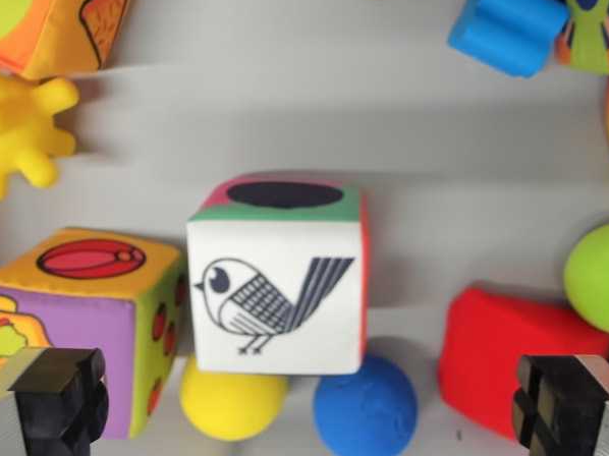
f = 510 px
[request] For this image, determine the depth of the spot at (x=298, y=216). I need it in millimeters.
[reply] 229 millimeters.
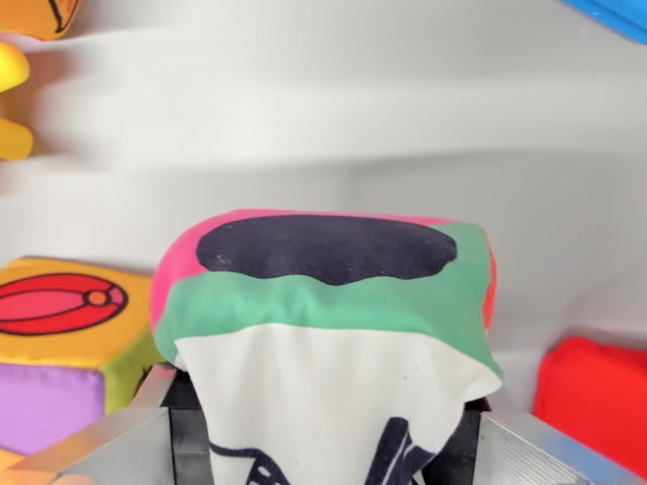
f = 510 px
[request] For this image, determine the depth of the spot at (x=348, y=301). I need it in millimeters.
[reply] 82 millimeters.
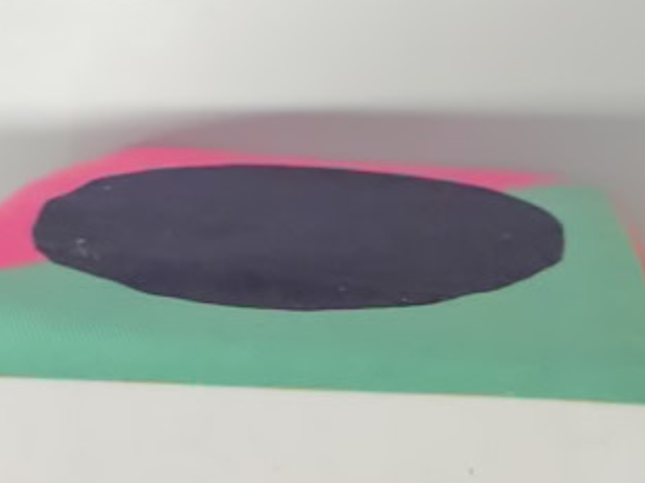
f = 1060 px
[request] For this image, determine the depth of the spot at (x=32, y=34). I need it in millimeters.
[reply] 157 millimeters.
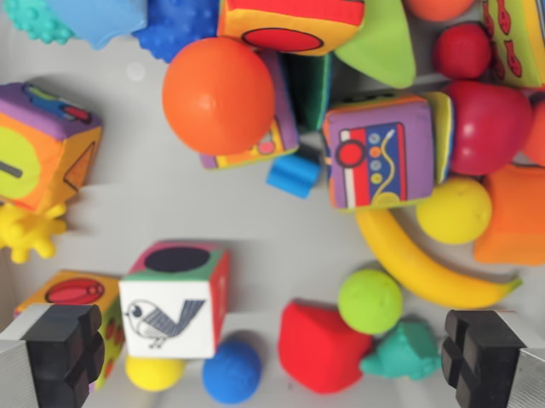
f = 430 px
[request] For this image, determine the depth of the spot at (x=492, y=241). I need it in millimeters.
[reply] 397 millimeters.
